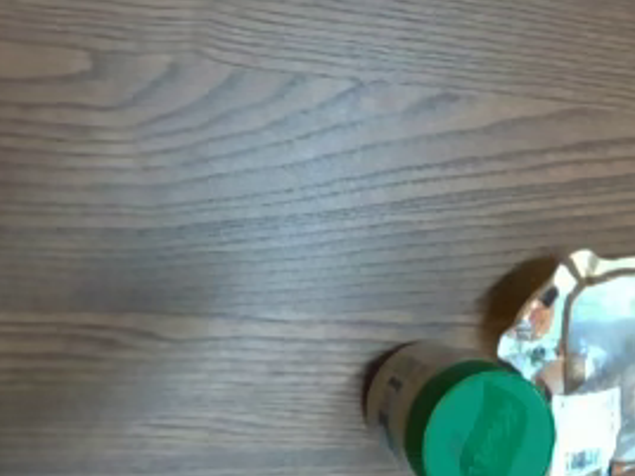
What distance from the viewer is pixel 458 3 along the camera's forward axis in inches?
16.25

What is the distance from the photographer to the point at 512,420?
331mm

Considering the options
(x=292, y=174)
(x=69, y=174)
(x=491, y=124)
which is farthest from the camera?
(x=491, y=124)

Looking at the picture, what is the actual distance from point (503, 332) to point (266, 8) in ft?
0.696

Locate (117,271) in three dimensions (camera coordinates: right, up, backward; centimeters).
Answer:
(-9.5, -1.6, -37.4)

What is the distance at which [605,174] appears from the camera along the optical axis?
436mm

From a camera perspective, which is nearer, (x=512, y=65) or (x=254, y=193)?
(x=254, y=193)

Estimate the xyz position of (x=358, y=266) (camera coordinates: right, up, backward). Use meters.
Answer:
(0.022, -0.015, -0.402)

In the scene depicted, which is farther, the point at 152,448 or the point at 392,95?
the point at 392,95

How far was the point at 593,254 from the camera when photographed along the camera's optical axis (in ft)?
1.363

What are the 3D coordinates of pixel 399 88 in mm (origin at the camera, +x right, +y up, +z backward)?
(43, 77, -406)

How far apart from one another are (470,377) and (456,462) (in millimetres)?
38

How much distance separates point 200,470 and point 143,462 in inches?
1.11

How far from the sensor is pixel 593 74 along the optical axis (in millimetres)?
433

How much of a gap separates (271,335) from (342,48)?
0.150 m

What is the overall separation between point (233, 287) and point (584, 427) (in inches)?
7.85

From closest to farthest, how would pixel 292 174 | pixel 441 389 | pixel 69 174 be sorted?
1. pixel 441 389
2. pixel 69 174
3. pixel 292 174

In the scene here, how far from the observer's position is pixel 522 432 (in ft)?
1.088

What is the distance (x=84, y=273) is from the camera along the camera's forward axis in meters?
0.371

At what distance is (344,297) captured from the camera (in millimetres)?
400

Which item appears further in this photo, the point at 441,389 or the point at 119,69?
the point at 119,69

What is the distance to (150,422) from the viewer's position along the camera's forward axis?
378 mm

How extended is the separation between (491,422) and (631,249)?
0.563 ft
